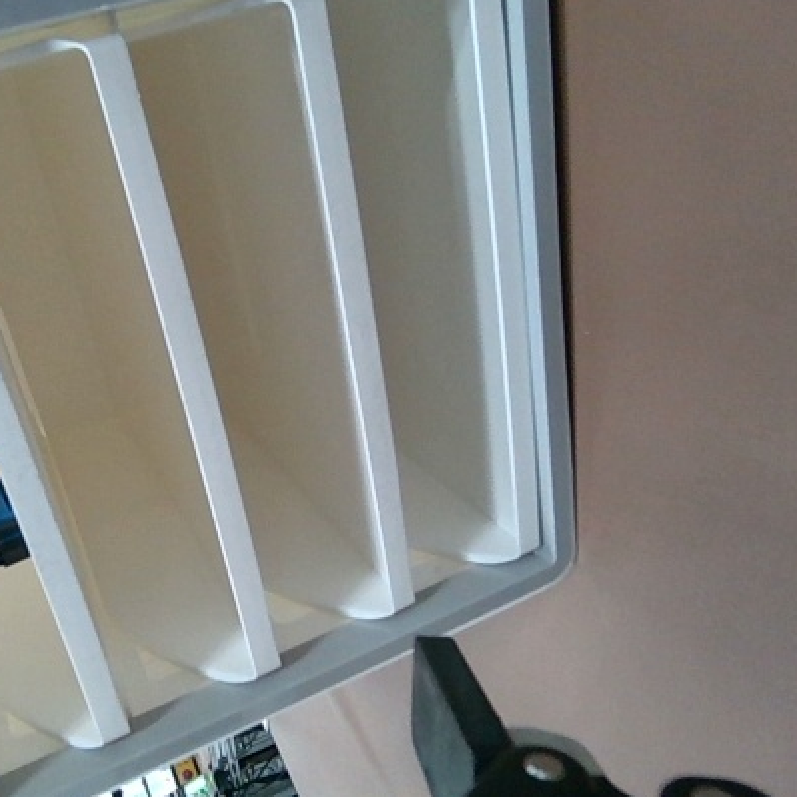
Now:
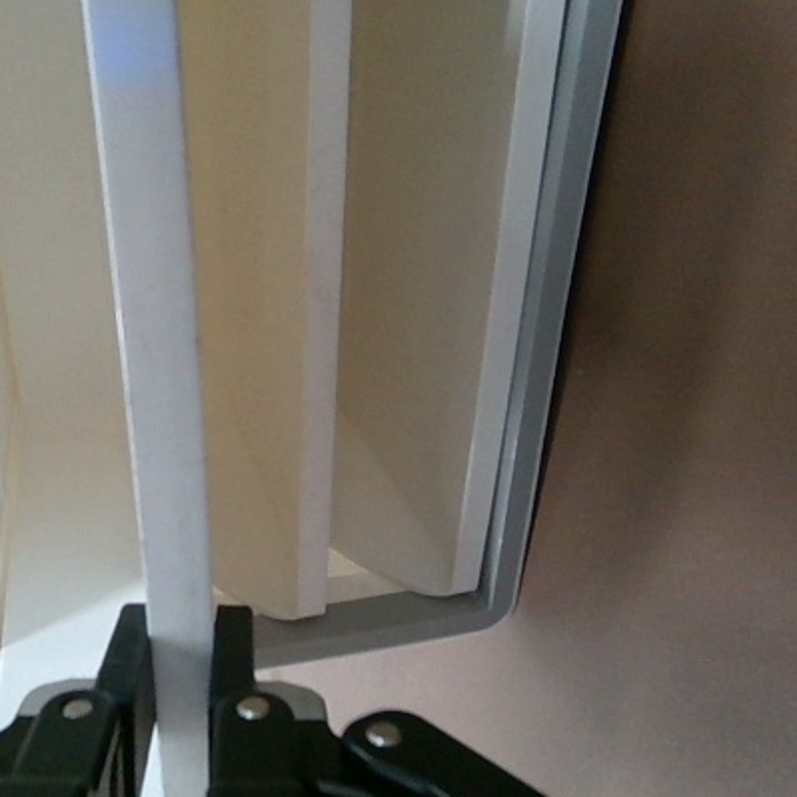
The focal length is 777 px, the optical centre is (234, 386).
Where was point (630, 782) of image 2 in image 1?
[725, 674]
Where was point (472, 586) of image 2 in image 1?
[535, 544]
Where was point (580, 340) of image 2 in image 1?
[579, 307]
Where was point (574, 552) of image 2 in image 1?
[620, 489]
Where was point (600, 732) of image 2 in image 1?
[686, 639]
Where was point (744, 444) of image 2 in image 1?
[750, 357]
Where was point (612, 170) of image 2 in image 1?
[572, 160]
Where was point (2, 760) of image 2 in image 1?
on the gripper
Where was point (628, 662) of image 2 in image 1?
[695, 569]
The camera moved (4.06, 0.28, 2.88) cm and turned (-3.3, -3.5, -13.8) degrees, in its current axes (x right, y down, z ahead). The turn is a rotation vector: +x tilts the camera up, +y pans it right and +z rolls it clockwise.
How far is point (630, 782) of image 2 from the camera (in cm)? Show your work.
In image 1: (725, 674)
Lens distortion: small
With the camera's turn undone = (725, 674) rotated by (3.3, 3.5, 13.8) degrees = (700, 749)
Shift in x = 700 - 630 = 70 px
Pixels from centre = 700 - 234 = 466 px
Depth = (focal length × move right - pixels from centre × move ahead) / shift = (777 × 4.06 - 466 × 2.88) / 70 = (3154.62 - 1342.08) / 70 = 1812.54 / 70 = 25.9 cm
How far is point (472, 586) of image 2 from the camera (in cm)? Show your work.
In image 1: (535, 544)
Lens distortion: small
With the camera's turn undone = (535, 544) rotated by (3.3, 3.5, 13.8) degrees = (544, 575)
Shift in x = 544 - 472 = 72 px
Pixels from centre = 544 - 234 = 310 px
Depth = (focal length × move right - pixels from centre × move ahead) / shift = (777 × 4.06 - 310 × 2.88) / 72 = (3154.62 - 892.8) / 72 = 2261.82 / 72 = 31.4 cm
